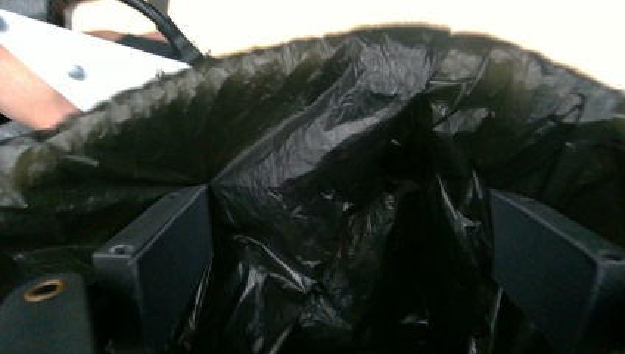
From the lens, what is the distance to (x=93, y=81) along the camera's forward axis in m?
0.150

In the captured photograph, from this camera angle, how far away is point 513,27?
322 mm

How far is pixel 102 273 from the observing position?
0.194ft

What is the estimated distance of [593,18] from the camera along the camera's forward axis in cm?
32.6

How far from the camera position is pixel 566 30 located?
321 millimetres

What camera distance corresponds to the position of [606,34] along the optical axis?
320 millimetres

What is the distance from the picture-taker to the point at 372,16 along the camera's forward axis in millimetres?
325

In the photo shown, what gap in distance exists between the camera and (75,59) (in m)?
0.145

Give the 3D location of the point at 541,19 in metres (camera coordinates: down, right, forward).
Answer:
(-0.161, 0.235, 0.326)

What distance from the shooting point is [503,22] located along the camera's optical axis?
32.4 cm
